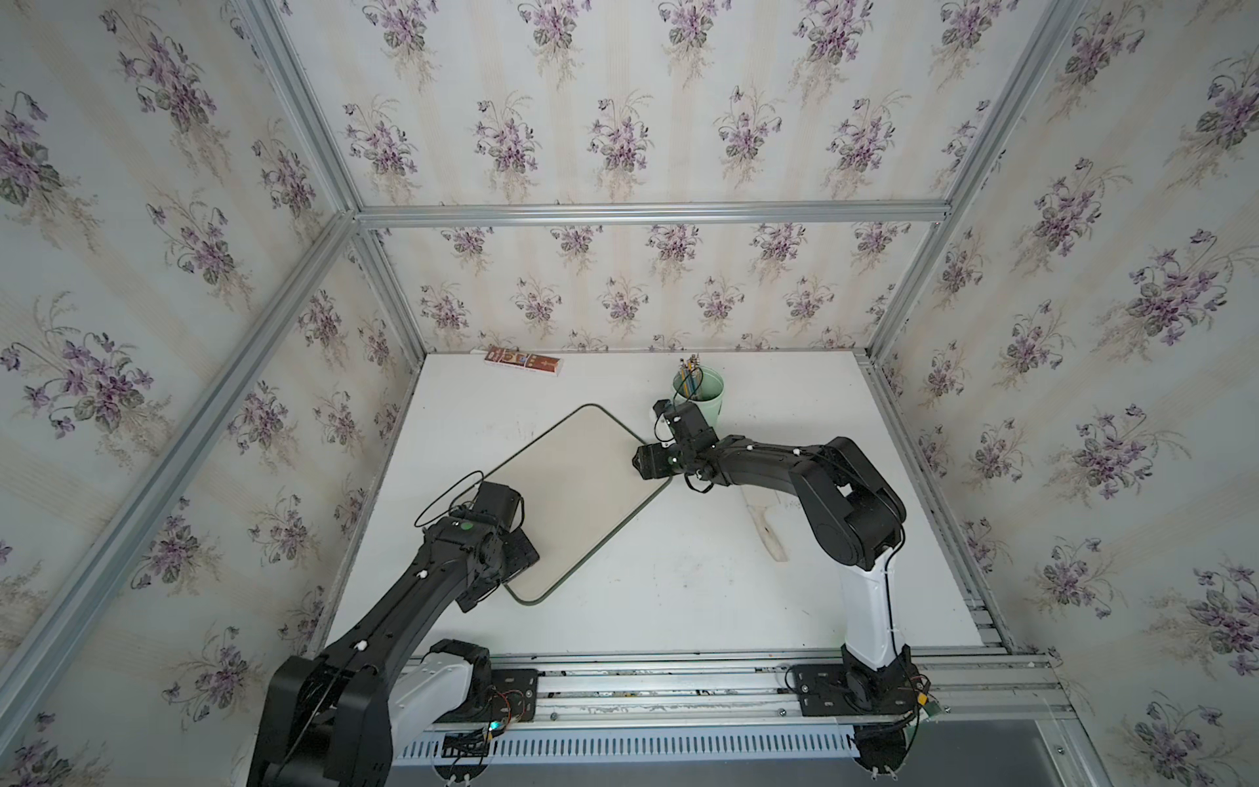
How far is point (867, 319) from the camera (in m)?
1.212
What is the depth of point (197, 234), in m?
0.640
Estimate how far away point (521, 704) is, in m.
0.730
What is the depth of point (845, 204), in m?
0.981
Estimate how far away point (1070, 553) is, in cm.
75.9
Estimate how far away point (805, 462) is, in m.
0.586
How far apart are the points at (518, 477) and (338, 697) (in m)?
0.633
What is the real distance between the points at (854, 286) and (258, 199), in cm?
117.6
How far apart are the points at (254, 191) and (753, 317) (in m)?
1.009
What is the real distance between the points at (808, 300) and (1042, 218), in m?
0.458
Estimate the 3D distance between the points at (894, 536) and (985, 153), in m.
0.759
